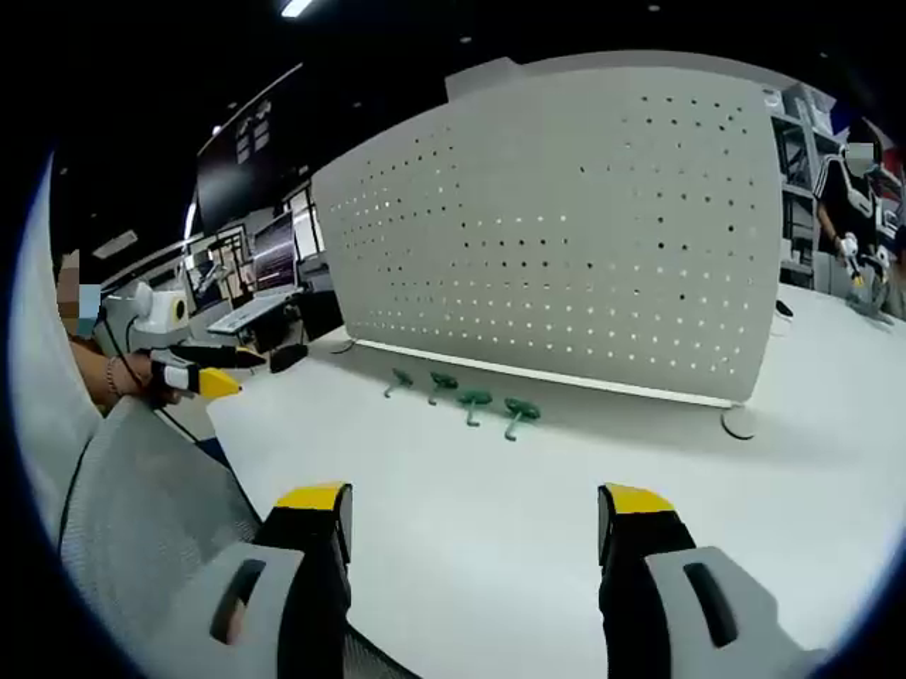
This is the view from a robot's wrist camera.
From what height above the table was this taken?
0.220 meters
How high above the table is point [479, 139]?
0.311 meters
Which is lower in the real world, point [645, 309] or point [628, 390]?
Point [628, 390]
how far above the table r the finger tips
0.114 meters
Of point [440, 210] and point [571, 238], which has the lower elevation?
Point [571, 238]
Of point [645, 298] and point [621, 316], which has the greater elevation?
Point [645, 298]
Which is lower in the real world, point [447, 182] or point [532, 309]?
Point [532, 309]
